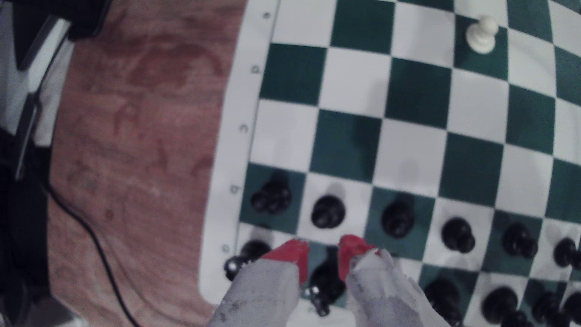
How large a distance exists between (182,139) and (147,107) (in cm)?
4.0

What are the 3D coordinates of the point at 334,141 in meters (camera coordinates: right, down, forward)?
(0.016, -0.017, 0.209)

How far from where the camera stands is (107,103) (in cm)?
24.9

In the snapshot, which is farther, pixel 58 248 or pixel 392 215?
pixel 58 248

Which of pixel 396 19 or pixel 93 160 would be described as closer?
pixel 396 19

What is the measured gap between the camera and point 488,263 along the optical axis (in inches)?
7.40

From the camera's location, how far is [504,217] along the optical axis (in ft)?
0.61

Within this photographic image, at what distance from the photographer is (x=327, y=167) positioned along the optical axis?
21.0 centimetres

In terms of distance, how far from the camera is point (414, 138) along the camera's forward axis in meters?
0.20

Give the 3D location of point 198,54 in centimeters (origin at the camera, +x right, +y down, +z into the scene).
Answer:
(-7.1, -7.8, 23.0)

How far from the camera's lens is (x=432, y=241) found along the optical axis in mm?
196

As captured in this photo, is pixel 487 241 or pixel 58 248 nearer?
pixel 487 241

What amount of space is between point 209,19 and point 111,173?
0.13m

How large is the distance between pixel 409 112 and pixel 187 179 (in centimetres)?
14.2

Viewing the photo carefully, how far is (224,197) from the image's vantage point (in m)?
0.22

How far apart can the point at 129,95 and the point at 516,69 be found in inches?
10.44

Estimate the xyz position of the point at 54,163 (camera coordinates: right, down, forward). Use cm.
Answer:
(-22.9, -0.7, 26.6)

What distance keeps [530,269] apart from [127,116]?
29.3cm

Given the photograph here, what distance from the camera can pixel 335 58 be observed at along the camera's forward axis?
0.21 metres

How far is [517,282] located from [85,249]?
12.72 inches

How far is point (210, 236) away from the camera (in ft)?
0.74
